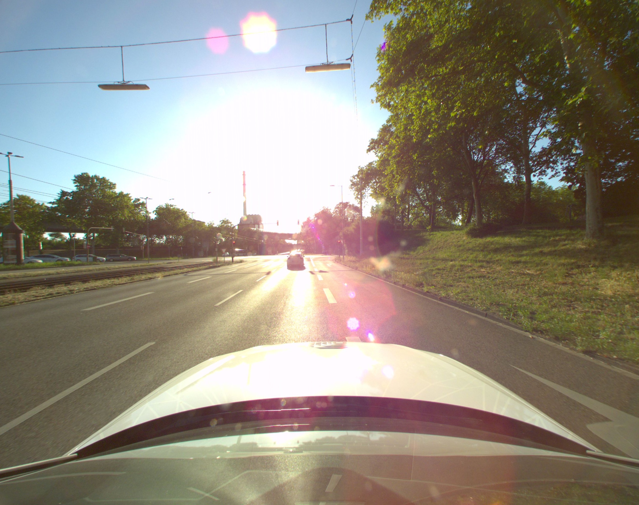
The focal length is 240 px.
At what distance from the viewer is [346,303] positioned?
724 centimetres

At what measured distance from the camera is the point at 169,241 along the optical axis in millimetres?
79840

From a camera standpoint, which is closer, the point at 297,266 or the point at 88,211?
the point at 297,266

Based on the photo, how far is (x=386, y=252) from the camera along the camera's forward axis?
28.3m

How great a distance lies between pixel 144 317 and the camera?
577 cm

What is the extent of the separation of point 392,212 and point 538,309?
41.5 meters

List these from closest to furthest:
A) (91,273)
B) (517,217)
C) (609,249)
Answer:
(609,249) → (91,273) → (517,217)

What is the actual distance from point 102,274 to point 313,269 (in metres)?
17.6

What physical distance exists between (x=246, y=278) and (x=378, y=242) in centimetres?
2652

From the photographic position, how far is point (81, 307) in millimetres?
7058

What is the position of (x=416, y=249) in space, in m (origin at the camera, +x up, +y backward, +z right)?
(0.18, -23.76, 9.14)

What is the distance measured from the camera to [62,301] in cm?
823

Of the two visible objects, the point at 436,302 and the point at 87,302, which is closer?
the point at 436,302

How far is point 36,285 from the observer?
41.1 feet

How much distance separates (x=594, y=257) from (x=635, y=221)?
416 inches

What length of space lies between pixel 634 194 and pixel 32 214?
278 feet

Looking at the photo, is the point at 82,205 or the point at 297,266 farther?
the point at 82,205

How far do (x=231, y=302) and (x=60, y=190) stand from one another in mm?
61787

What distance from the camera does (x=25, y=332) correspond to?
4.88 meters

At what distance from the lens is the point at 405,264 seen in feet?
59.6

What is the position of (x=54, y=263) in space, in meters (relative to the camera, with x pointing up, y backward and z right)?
(-1.67, -31.78, -35.84)

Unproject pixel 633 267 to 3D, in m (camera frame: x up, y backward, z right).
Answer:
(-0.49, -6.95, 9.00)

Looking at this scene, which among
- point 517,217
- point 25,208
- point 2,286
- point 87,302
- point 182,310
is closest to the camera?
point 182,310
